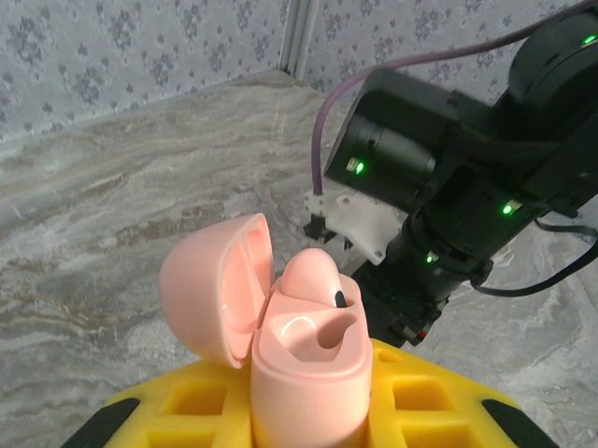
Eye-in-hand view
Estimate the distance between the camera and the surface at x=115, y=89.
Its depth is about 0.52 meters.
how much behind the surface at x=552, y=115 is the surface at x=233, y=161
About 0.34 meters further away.
Depth-wise, the surface at x=530, y=108 or the surface at x=498, y=381: which comes first?
The surface at x=530, y=108 is in front.
Compare the surface at x=516, y=284 with the surface at x=451, y=329: which one is closer to the camera?
Going with the surface at x=451, y=329.
